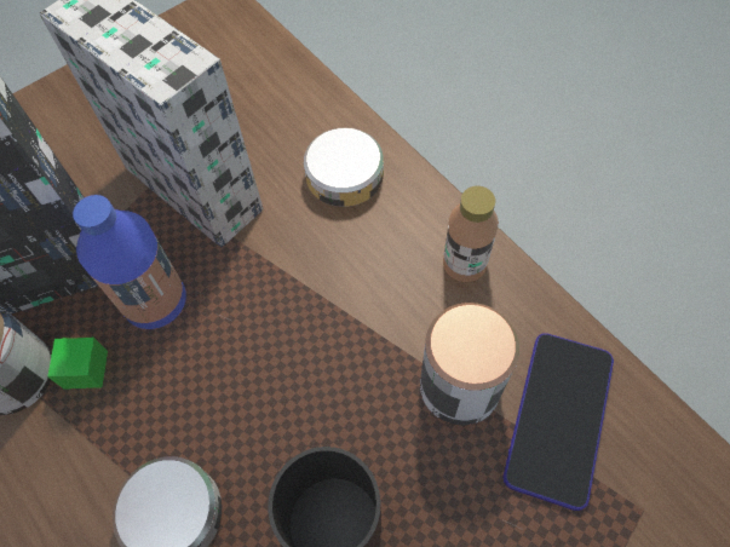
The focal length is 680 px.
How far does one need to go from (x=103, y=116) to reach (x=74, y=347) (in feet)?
0.742

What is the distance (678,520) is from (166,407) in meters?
0.459

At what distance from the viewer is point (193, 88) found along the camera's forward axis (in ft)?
1.758

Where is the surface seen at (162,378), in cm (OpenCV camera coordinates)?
(-19.2, 9.9, 65.0)

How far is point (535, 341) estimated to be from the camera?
650 mm

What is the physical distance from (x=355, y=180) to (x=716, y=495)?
0.436 metres

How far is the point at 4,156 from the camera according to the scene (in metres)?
0.509

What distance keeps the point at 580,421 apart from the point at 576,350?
0.068 meters

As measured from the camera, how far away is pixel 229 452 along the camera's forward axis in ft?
2.022

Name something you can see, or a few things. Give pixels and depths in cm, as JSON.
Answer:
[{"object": "bottle", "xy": [127, 263], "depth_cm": 57.1}, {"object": "phone", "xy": [559, 422], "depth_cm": 61.2}, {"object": "box", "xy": [159, 105], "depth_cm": 52.1}, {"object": "can", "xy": [467, 362], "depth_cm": 53.3}]

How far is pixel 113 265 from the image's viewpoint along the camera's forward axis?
1.861ft

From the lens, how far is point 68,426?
2.071 feet

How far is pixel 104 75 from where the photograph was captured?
1.852 feet

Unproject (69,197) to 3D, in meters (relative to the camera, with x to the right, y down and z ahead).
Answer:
(-0.261, -0.067, 0.600)

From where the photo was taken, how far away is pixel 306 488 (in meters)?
0.592
